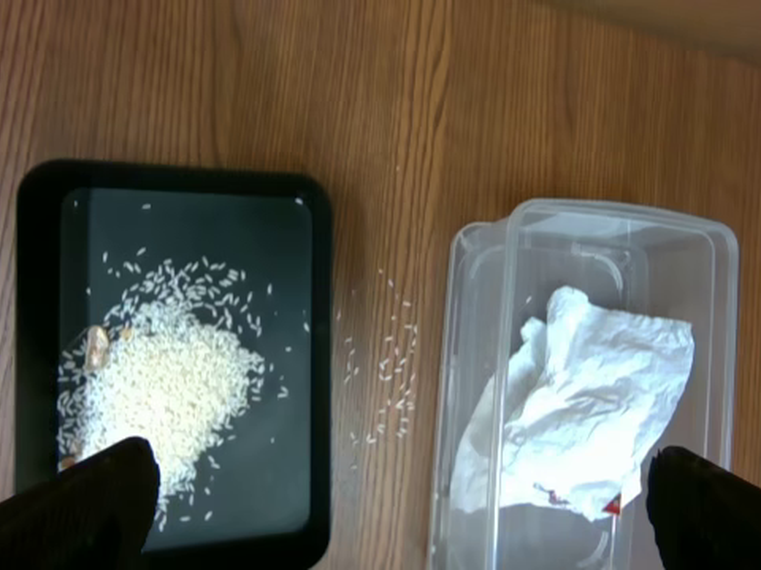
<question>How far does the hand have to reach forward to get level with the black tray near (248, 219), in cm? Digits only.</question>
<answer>28.7</answer>
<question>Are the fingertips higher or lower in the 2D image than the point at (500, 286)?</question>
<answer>lower</answer>
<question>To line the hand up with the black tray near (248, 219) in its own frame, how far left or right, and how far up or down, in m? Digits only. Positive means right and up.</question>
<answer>(-0.115, -0.048)</answer>
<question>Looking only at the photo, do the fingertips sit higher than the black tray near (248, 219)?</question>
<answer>no</answer>
